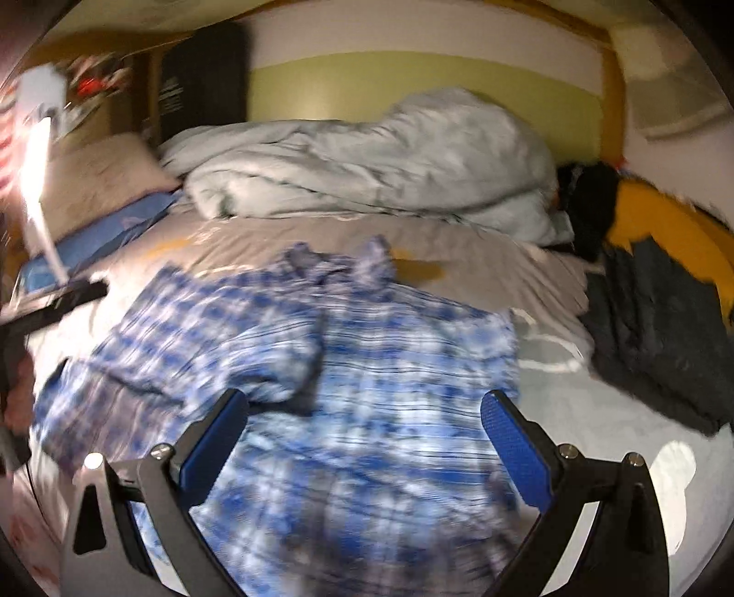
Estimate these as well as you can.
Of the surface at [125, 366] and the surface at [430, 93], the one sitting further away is the surface at [430, 93].
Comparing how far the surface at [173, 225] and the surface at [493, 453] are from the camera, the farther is the surface at [173, 225].
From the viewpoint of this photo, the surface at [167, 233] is 669mm away.
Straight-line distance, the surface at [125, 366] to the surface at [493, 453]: 407mm.
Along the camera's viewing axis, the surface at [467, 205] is 600mm out.
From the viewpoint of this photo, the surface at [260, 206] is 674mm away.
